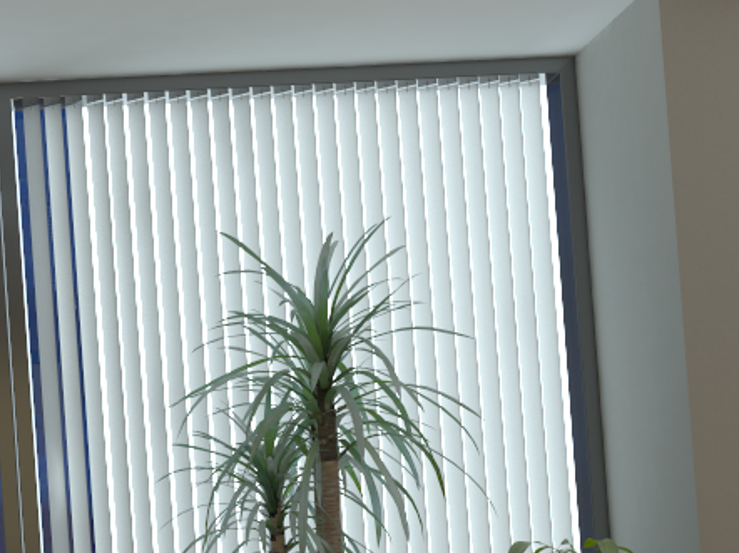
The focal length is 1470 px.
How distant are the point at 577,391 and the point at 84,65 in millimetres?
2253

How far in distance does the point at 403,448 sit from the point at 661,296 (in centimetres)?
101

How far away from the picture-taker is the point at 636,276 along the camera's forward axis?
17.7 feet

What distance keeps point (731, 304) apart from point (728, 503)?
654 millimetres

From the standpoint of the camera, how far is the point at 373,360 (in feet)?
18.8

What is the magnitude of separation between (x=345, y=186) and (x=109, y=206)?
0.92 m

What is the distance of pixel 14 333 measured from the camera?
17.8 ft

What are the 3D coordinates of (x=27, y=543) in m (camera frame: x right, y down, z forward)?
(-1.26, 0.98, 5.31)

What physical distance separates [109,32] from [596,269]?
2.05 meters

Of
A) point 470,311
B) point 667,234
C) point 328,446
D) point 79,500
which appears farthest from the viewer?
point 470,311

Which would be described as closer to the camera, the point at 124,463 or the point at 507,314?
the point at 124,463

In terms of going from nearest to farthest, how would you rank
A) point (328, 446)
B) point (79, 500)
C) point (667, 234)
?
point (328, 446)
point (667, 234)
point (79, 500)

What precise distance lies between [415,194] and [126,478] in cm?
158

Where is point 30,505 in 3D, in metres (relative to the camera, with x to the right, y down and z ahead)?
(-1.25, 0.84, 5.33)

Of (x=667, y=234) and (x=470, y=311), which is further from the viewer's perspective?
(x=470, y=311)

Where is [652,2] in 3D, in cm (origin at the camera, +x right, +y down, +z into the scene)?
(93, -90, 518)

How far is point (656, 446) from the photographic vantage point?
206 inches

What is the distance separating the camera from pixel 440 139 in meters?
5.90

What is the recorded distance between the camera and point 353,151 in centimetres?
585

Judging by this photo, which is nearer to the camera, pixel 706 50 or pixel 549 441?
pixel 706 50

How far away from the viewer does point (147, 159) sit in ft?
18.7

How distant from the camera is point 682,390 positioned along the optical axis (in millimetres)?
4998

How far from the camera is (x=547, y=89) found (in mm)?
6085
